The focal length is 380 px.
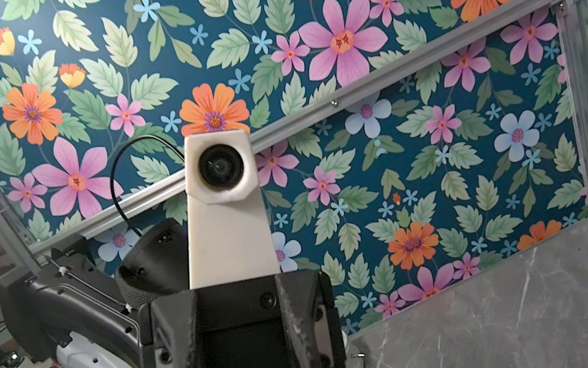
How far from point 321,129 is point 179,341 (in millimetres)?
580

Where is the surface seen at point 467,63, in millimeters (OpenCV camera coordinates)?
(311, -196, 701)

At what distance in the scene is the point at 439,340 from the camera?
0.586 m

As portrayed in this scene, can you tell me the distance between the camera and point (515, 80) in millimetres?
715

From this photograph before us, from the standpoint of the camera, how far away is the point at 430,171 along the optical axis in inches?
28.73

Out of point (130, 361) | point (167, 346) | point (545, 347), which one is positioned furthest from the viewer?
point (545, 347)

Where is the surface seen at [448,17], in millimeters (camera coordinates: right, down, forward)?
(265, -262, 681)

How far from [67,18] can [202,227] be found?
1.892ft

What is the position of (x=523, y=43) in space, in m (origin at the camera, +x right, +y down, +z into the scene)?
(0.409, -0.229, 0.704)

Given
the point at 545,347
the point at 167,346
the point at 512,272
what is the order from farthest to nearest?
the point at 512,272, the point at 545,347, the point at 167,346

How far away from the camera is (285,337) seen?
173mm

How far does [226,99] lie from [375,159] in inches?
11.32

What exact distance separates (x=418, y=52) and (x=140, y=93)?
0.467m

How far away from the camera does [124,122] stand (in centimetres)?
64.8

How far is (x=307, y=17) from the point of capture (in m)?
0.658

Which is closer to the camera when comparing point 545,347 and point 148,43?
point 545,347

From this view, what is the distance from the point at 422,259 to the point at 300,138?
0.341 m

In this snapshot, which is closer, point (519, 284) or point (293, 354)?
point (293, 354)

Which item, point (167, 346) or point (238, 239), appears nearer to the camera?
point (167, 346)

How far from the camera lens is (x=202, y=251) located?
19.9 centimetres

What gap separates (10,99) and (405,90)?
65.8 centimetres

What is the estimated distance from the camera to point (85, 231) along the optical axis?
652mm

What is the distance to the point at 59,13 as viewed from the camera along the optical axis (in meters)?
0.614
